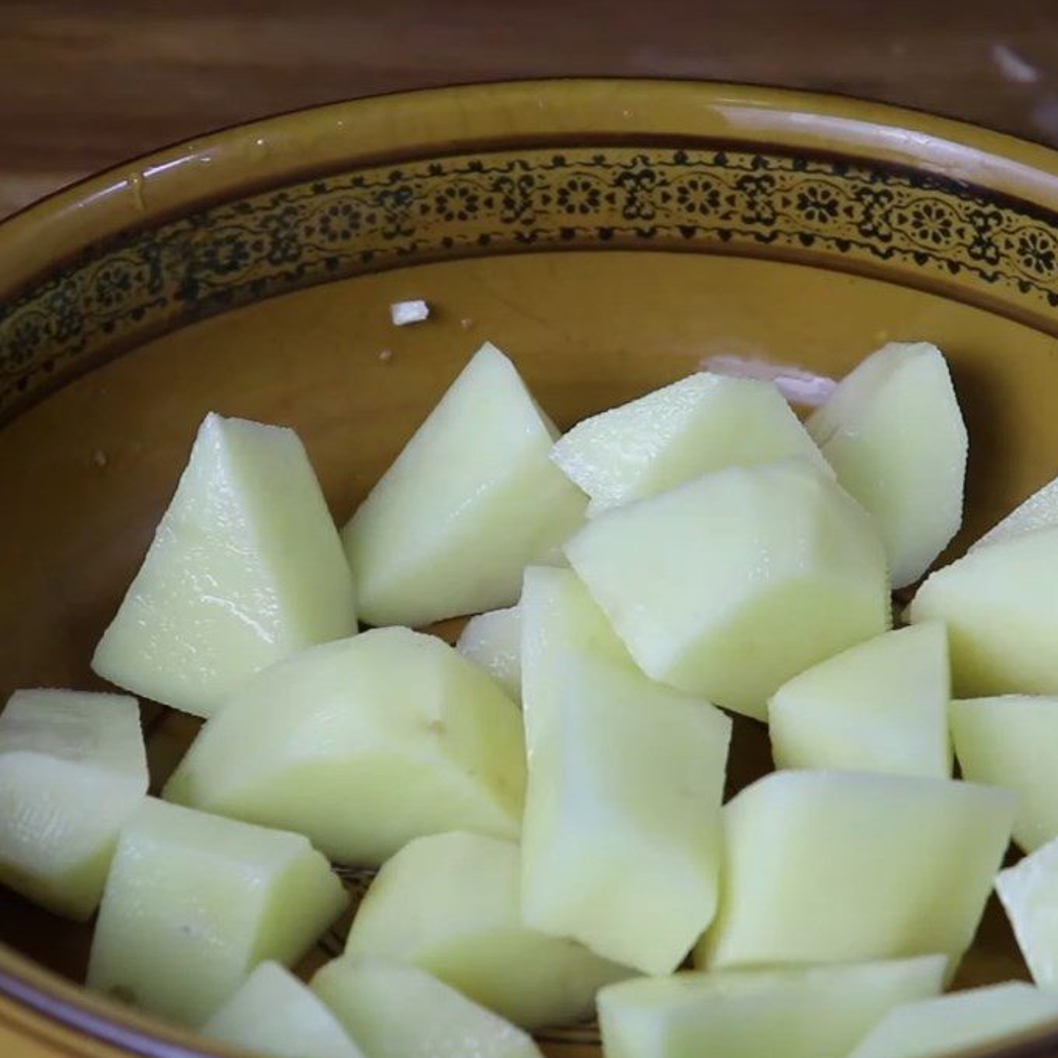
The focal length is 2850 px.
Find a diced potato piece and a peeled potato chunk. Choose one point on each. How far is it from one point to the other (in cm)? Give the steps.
Diced potato piece: pixel (364, 749), depth ≈ 36.0 cm
Peeled potato chunk: pixel (613, 789), depth ≈ 34.4 cm
Offset across the image ≈ 3.2 cm
Depth offset = 36.0 - 34.4 = 1.6 cm
Distance = √(offset across the image² + depth offset²) = √(3.2² + 1.6²) = 3.6 cm
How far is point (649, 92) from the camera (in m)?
0.424
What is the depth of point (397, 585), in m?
0.407
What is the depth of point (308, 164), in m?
0.420
